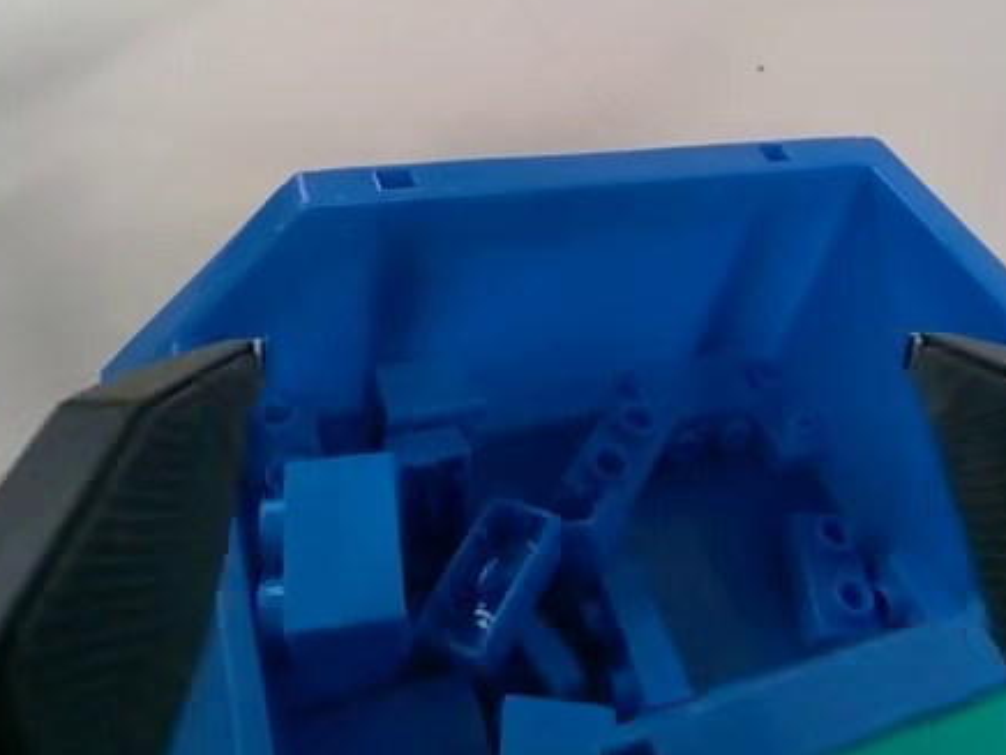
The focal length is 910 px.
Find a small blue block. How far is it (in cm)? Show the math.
Pixel: (481, 606)
Edges: (452, 656), (536, 509)
Size in the image = sqrt((536 - 452)**2 + (656 - 509)**2) = 169 px
Physical size ~ 3.5 cm
Depth = focal length * physical size / size in the image = 910 * 3.5 / 169 = 18.8 cm
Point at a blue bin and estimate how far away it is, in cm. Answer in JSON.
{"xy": [727, 289], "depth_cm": 23.6}
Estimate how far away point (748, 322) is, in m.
0.246
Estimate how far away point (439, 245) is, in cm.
19.6
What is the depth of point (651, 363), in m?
0.243
